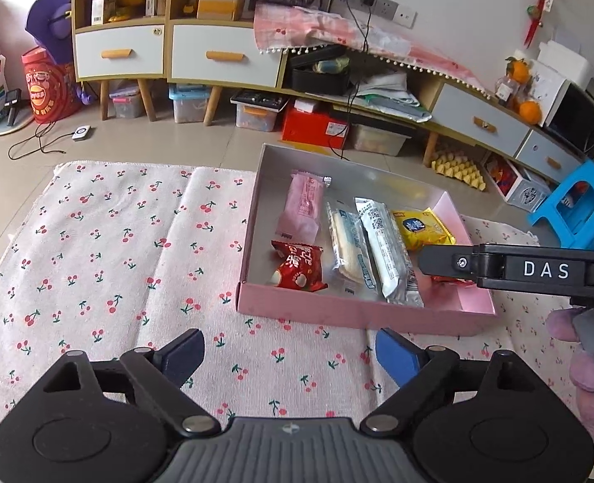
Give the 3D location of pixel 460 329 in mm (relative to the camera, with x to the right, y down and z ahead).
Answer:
(162, 85, 268)

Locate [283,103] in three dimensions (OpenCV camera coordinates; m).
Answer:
(-0.043, -0.471, 0.993)

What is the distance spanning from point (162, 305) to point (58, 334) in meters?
0.100

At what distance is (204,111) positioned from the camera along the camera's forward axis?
1.033 meters

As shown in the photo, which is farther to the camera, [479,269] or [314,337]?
[314,337]

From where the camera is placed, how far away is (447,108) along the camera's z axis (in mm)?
941

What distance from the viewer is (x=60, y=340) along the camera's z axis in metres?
0.190

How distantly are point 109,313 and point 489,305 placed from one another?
35.2cm

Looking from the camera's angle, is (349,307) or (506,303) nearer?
(349,307)

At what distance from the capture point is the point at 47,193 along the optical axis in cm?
28.5

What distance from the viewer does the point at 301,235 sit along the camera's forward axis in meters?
0.301

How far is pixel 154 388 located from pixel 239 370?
0.160 m

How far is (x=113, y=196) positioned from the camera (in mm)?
308

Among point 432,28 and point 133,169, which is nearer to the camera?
point 133,169

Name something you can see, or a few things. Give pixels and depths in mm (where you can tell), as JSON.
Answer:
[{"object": "cherry-print cloth", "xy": [125, 248], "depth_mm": 265}, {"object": "blue stool", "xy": [581, 206]}, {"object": "pink box", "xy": [359, 310], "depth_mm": 238}]

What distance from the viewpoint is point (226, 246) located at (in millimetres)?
292

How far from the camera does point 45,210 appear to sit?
27.0 cm

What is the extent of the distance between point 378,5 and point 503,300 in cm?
113.1
